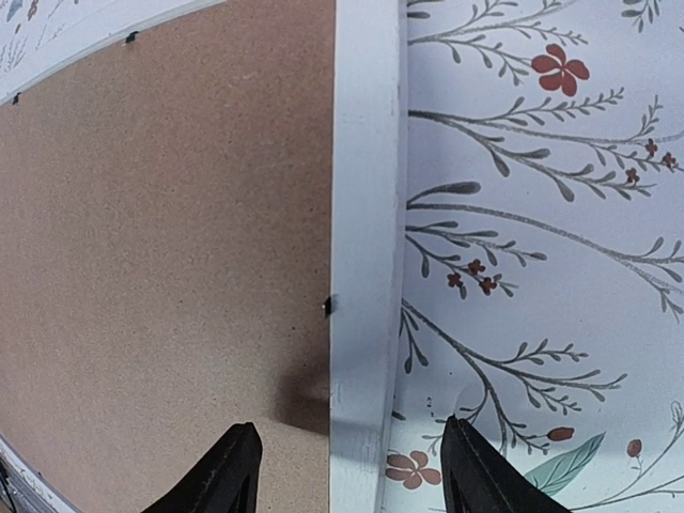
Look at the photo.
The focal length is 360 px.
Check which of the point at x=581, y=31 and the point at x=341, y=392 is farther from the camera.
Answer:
point at x=341, y=392
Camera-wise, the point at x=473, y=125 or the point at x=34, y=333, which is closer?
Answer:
point at x=473, y=125
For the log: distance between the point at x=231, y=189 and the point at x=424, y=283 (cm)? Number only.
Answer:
6.1
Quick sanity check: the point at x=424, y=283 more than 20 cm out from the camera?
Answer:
No.
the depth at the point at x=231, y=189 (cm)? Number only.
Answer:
10.3
